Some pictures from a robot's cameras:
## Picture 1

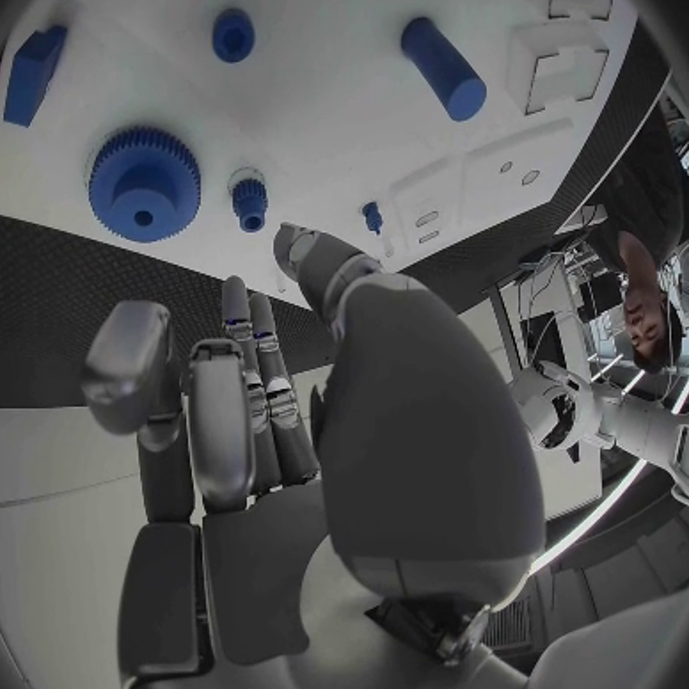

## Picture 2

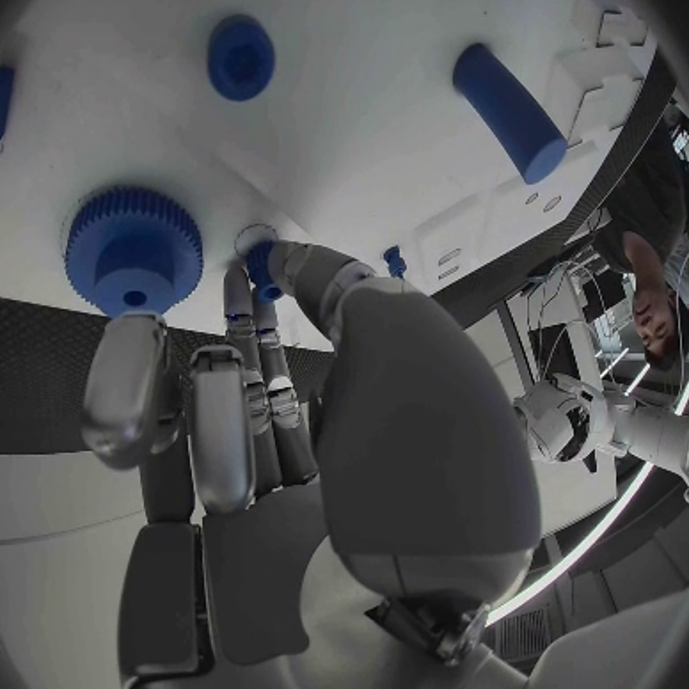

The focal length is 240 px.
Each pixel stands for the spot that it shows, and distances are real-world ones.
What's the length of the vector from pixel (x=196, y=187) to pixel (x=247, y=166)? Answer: 22mm
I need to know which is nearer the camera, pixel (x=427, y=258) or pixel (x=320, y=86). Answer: Pixel (x=320, y=86)
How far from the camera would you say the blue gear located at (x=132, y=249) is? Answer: 63mm
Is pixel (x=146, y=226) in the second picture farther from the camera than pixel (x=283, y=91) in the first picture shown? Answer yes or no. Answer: No
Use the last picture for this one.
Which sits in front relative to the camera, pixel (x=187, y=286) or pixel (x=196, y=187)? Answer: Pixel (x=196, y=187)
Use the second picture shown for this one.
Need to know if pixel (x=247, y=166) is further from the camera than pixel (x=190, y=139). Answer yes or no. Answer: Yes
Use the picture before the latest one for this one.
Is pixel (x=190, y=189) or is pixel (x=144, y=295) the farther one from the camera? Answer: Pixel (x=144, y=295)
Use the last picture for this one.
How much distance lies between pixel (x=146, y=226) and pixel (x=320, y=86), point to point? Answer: 72mm
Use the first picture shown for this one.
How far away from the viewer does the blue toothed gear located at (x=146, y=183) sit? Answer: 77mm
